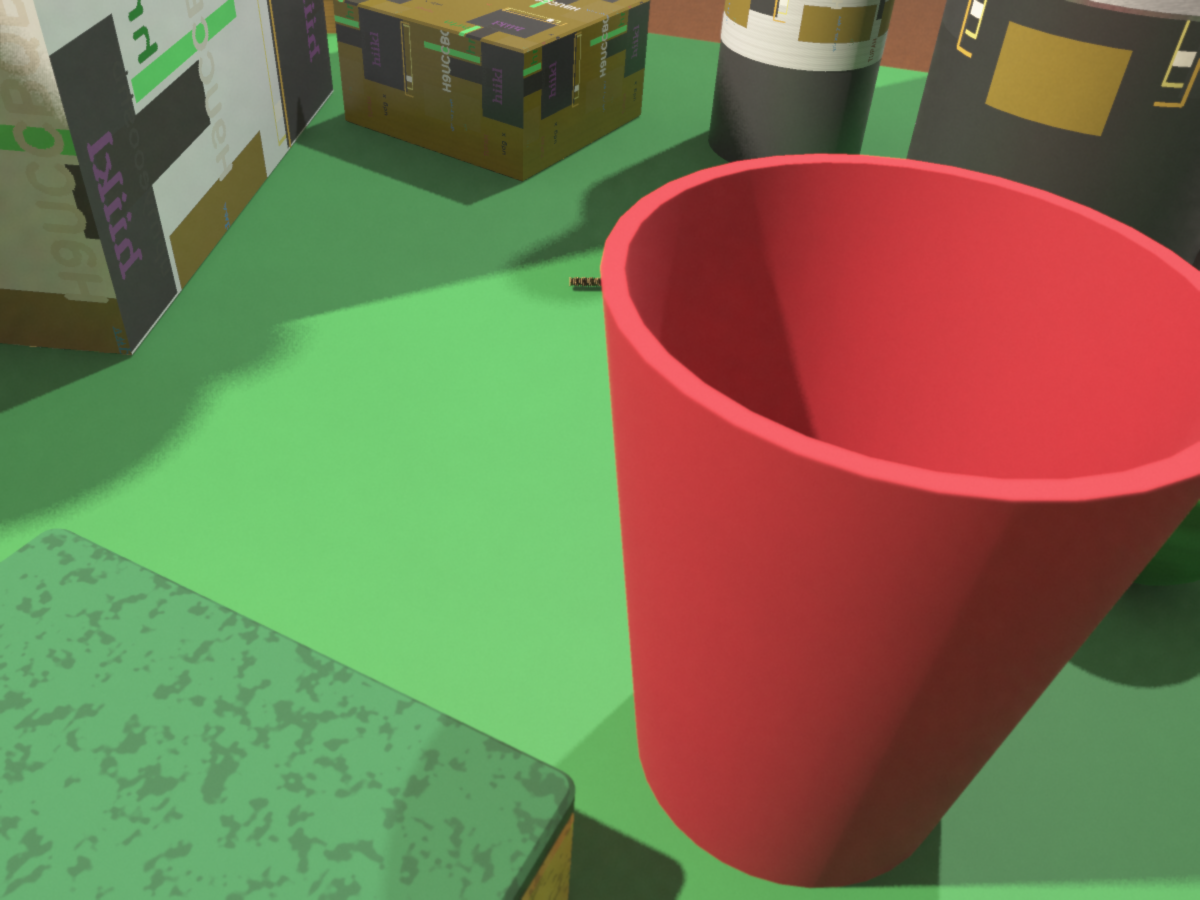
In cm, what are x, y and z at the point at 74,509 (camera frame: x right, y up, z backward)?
(-11.6, -1.3, -22.8)

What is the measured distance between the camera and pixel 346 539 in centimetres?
22.5

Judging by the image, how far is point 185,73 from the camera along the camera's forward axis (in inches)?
11.40

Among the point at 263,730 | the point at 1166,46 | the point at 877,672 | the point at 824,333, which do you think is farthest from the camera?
the point at 1166,46

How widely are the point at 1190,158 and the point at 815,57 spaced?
0.17 meters

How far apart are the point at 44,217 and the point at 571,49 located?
0.619 feet

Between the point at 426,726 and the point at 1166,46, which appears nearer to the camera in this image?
the point at 426,726

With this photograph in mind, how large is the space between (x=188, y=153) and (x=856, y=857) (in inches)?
10.09

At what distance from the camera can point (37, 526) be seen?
223 mm

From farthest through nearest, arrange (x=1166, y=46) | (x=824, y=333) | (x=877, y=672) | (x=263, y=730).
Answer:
(x=1166, y=46), (x=824, y=333), (x=263, y=730), (x=877, y=672)

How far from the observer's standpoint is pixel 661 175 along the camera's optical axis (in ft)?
1.25

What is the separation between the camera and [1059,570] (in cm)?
10.8

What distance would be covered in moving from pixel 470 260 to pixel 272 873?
223 mm

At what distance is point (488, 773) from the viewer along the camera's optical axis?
14.5cm

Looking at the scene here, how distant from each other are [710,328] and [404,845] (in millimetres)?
89

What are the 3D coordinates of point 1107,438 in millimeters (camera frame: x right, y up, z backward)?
(73, 2, -148)

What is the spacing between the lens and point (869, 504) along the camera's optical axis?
0.10m

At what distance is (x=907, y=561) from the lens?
0.350ft

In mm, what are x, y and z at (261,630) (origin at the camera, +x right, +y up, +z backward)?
(-54, -29, -163)

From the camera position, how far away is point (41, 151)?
0.781ft

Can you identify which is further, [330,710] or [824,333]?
[824,333]

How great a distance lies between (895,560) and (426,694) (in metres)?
0.11

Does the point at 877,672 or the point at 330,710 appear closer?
the point at 877,672
